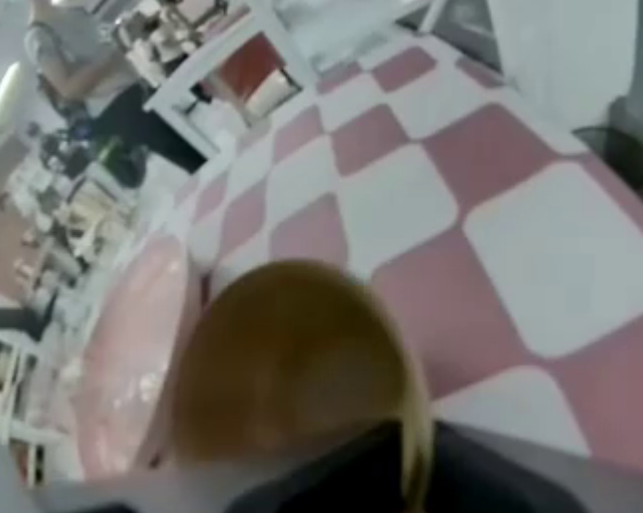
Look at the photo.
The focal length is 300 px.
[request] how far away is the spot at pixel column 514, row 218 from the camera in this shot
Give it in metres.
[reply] 0.131 metres
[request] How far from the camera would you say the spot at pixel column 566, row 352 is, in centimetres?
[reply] 8.9 centimetres
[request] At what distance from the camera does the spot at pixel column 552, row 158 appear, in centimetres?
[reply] 13.1 centimetres
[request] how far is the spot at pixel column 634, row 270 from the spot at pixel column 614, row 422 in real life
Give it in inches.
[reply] 2.6 inches
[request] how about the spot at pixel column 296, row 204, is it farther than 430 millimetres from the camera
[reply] No
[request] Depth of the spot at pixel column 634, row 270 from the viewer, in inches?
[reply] 3.2 inches
